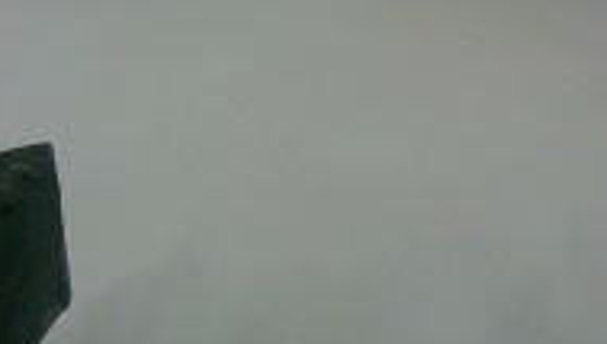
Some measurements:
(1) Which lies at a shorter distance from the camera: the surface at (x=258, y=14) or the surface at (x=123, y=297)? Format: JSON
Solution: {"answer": "surface at (x=123, y=297)"}
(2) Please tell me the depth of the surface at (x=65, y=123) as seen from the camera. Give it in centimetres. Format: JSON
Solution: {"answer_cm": 21.5}
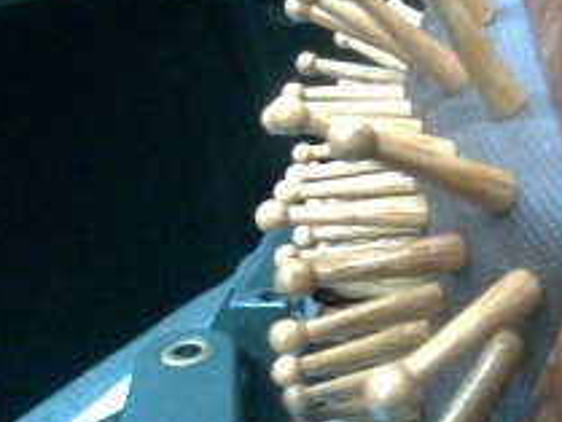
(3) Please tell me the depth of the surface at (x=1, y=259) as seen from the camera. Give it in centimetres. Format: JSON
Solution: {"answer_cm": 119.2}
